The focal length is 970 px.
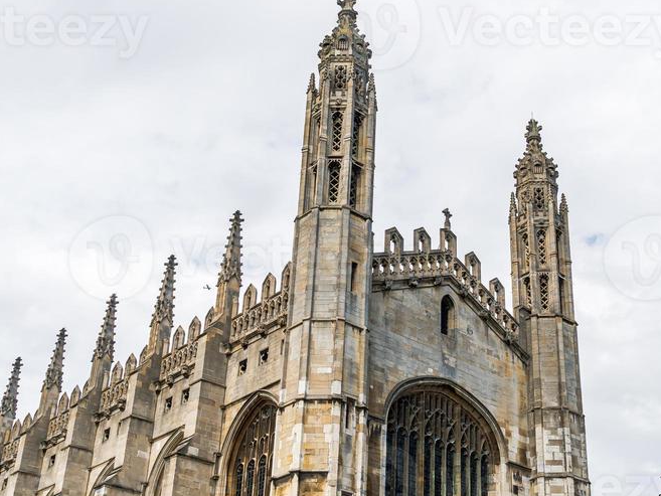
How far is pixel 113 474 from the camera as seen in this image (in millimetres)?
30116

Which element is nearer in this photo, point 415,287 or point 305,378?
point 305,378

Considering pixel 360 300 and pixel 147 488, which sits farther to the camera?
pixel 147 488

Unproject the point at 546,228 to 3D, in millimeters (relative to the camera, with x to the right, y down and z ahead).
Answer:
(7601, -668, 33512)

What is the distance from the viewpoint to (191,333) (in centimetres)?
3305

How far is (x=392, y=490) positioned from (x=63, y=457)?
14.0 m

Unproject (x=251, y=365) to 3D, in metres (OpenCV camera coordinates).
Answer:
(-2.29, 3.48, 28.83)

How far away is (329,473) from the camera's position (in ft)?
76.1

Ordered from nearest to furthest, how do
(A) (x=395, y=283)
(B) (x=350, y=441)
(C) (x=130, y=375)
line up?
(B) (x=350, y=441), (A) (x=395, y=283), (C) (x=130, y=375)

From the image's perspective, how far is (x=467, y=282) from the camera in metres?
31.0

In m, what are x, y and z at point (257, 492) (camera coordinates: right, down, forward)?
(-1.99, 6.73, 26.80)

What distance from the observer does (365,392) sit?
81.7 ft

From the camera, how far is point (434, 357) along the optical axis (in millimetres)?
28550

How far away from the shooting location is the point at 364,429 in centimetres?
2443

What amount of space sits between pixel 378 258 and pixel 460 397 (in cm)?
487

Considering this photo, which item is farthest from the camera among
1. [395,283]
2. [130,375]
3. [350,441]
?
[130,375]

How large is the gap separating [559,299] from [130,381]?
14.8m

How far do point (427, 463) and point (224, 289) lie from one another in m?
9.28

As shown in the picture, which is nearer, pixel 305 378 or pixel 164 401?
pixel 305 378

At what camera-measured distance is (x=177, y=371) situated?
105 ft

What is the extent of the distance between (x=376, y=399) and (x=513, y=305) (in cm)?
849

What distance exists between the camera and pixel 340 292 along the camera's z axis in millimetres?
25736

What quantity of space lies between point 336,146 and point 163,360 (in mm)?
10146
